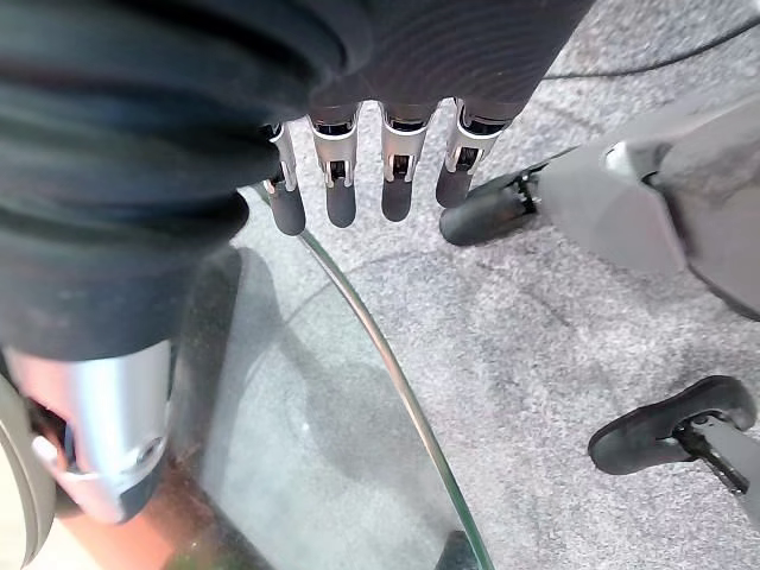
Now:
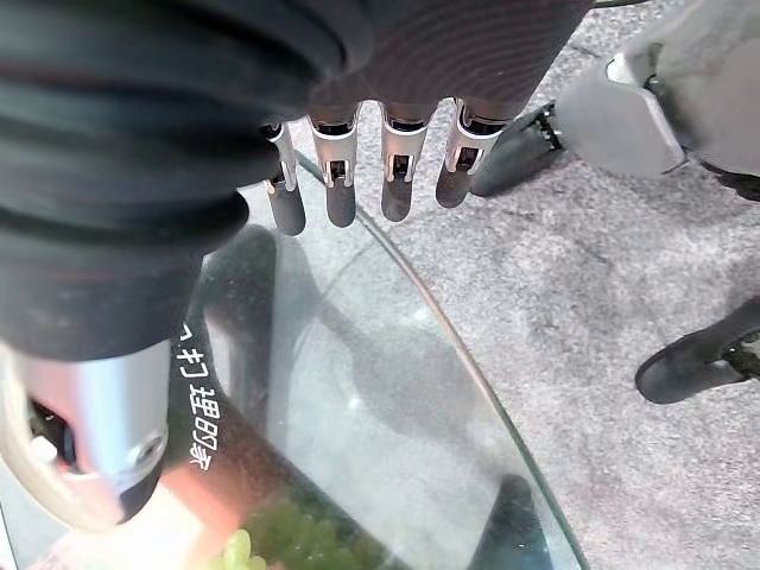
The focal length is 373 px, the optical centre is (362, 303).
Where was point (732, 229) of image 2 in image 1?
[689, 311]
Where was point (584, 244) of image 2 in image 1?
[550, 305]
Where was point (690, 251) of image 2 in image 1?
[649, 326]
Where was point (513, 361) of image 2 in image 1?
[472, 413]
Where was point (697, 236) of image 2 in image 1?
[656, 313]
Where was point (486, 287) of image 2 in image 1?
[452, 336]
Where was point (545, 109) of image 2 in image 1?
[524, 174]
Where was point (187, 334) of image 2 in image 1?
hidden
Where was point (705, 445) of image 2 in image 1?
[650, 519]
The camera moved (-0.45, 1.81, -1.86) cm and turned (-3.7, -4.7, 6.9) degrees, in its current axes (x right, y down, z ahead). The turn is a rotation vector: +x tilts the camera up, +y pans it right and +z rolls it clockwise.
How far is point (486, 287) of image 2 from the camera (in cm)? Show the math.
Match in image 1: (452, 336)
Lens distortion: small
With the camera's turn undone = (452, 336) rotated by (3.7, 4.7, -6.9) degrees = (487, 299)
Disparity in y = 299 - 287 = 12 px
Pixels from centre = 299 - 303 = -4 px
Depth = (focal length * move down - pixels from centre * move ahead) / disparity = (373 * 1.81 - (-4) * (-1.86)) / 12 = (675.13 - 7.44) / 12 = 667.69 / 12 = 55.6 cm
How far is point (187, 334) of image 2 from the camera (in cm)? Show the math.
Match in image 1: hidden, so can't triangulate
Depth ≈ 26.2 cm
